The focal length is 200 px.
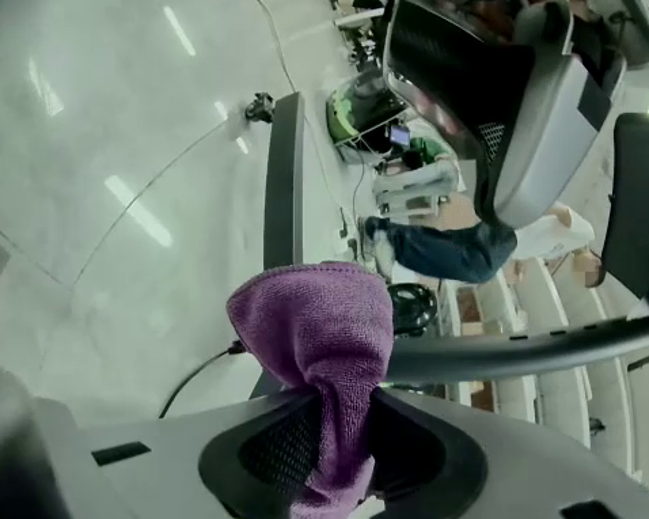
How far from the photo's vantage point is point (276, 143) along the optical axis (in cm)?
31.4

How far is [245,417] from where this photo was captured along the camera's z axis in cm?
6.1

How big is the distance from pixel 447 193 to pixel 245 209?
2229mm

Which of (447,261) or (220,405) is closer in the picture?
(220,405)

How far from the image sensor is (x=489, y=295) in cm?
147.6

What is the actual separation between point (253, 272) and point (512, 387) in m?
1.751

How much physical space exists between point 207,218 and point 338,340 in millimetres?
279

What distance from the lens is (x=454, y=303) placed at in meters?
1.288

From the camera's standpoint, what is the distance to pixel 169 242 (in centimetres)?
22.5

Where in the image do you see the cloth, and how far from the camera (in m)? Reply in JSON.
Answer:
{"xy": [312, 324], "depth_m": 0.096}

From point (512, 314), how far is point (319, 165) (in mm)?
1549

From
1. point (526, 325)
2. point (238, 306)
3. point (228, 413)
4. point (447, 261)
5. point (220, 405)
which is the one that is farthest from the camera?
point (526, 325)

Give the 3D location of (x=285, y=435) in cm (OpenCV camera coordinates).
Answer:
(-1.7, 6.6, 6.2)

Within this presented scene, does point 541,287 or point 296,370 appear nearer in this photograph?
point 296,370

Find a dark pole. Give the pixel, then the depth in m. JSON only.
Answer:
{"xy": [532, 348], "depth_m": 0.128}

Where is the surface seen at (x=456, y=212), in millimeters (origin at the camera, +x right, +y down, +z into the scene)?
(1913, -734, 2630)

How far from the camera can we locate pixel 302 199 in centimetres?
30.2

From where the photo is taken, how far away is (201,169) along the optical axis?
0.276m

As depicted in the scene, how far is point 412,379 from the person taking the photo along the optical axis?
6.73 inches
